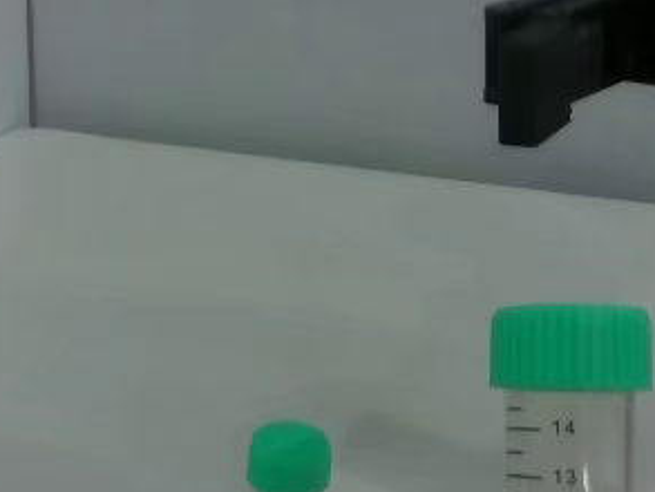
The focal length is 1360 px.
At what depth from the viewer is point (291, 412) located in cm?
56.2

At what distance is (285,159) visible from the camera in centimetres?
81.7

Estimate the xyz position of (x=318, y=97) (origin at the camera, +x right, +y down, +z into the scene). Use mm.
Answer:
(-5, -86, 800)

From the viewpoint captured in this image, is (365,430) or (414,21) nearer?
(365,430)

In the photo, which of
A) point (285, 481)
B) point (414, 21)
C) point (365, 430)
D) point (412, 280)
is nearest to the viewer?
point (285, 481)

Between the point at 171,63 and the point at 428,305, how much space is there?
243 millimetres

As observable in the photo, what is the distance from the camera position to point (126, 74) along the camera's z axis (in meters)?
0.81

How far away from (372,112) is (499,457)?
30.2cm

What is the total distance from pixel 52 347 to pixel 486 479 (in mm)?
197

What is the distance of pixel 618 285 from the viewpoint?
2.288 ft

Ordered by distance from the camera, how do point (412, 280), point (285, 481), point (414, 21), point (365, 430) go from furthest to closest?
point (414, 21) → point (412, 280) → point (365, 430) → point (285, 481)

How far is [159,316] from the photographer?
62.3 cm

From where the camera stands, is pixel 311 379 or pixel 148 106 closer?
pixel 311 379

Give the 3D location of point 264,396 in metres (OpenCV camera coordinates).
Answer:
(-0.026, 0.064, 0.572)

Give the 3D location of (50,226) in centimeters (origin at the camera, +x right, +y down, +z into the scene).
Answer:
(-14.2, -1.0, 69.5)

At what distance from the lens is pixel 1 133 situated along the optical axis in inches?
31.11

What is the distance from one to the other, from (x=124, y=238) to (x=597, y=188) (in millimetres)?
283

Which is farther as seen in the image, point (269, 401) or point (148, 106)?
point (148, 106)

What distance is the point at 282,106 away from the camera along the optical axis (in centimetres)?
80.5

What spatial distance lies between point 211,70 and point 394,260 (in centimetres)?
18.1

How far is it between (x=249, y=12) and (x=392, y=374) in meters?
0.28

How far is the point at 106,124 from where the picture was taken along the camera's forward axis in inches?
32.47

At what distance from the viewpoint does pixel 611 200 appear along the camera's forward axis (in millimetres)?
794
